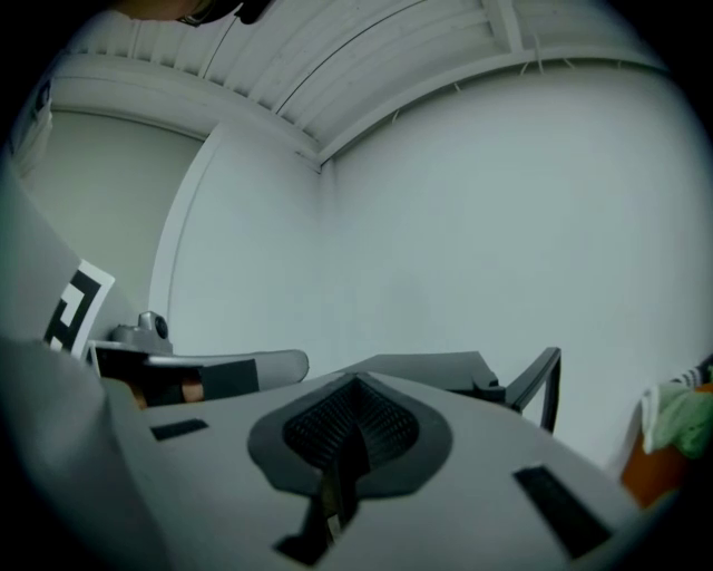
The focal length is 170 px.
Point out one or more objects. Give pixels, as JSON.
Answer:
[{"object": "fridge", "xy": [429, 366]}]

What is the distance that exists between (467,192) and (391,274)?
2.024ft

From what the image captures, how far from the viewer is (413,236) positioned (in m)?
0.890

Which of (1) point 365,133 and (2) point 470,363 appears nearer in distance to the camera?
(2) point 470,363

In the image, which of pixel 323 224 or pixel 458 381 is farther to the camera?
pixel 323 224

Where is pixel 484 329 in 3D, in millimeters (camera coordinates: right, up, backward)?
(565, -191, -641)

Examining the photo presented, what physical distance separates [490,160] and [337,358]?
151.8 cm

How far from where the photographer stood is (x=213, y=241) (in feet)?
2.306

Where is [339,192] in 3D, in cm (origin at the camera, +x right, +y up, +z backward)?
(-15.9, 79.3, -129.6)

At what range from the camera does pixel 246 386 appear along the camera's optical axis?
0.069 meters

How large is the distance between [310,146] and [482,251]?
1654mm

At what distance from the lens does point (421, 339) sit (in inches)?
31.49

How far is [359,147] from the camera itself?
49.44 inches

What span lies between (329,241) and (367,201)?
0.407 metres

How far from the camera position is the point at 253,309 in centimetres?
82.6

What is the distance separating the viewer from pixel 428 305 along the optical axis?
31.72 inches

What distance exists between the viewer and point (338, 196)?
129.5 centimetres
